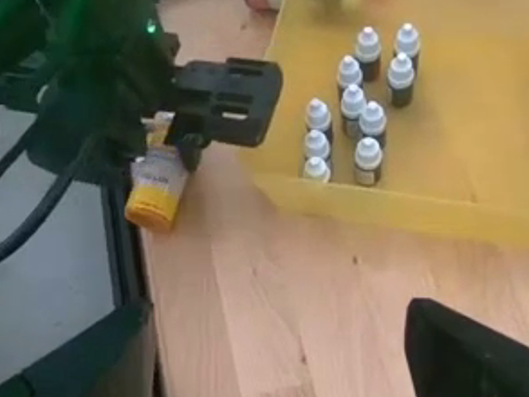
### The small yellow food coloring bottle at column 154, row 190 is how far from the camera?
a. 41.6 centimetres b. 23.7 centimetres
a

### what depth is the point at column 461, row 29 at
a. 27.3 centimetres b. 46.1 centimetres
b

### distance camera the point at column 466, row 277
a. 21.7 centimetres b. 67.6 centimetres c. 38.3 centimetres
c

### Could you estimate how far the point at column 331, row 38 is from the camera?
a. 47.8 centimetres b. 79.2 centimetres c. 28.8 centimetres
a

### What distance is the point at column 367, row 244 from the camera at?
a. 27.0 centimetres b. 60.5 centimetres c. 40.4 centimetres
c

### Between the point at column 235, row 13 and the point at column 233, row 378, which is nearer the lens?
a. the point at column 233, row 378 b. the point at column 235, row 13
a

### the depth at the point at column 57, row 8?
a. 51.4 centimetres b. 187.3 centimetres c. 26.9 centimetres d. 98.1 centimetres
c

